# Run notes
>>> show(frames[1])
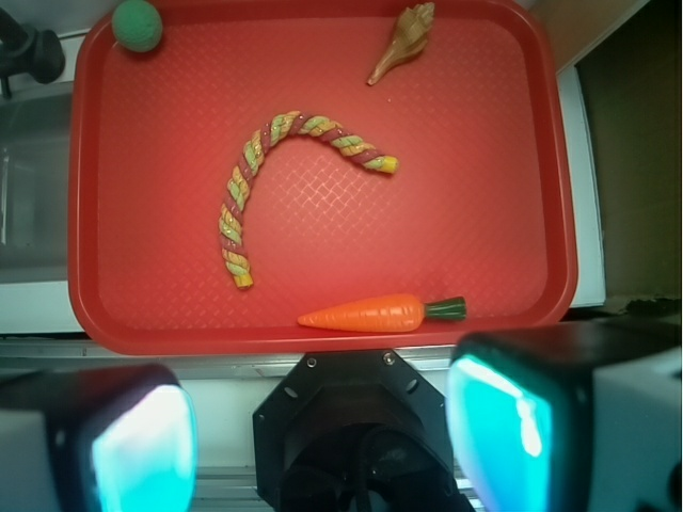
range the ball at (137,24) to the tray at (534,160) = 0.356 m
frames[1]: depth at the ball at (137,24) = 0.275 m
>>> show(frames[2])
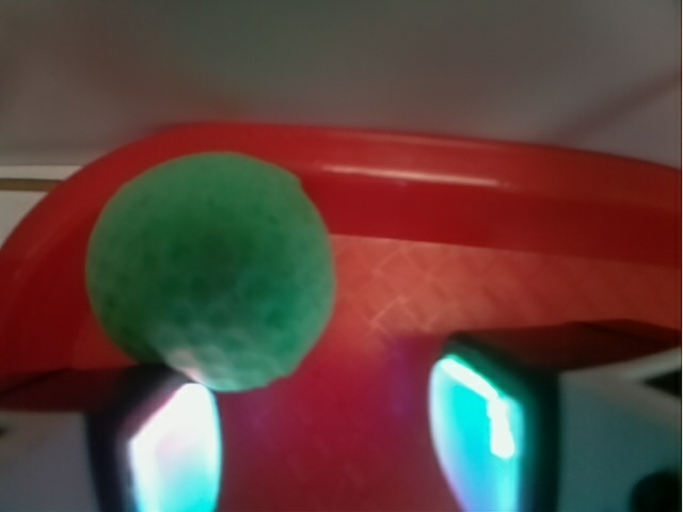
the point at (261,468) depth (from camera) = 0.082 m
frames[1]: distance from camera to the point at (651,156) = 0.244 m
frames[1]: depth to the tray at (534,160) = 0.295 m
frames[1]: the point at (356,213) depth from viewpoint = 0.290 m
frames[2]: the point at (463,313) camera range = 0.087 m
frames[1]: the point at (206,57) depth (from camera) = 0.300 m
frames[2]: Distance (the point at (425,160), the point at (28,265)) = 0.098 m
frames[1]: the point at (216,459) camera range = 0.281 m
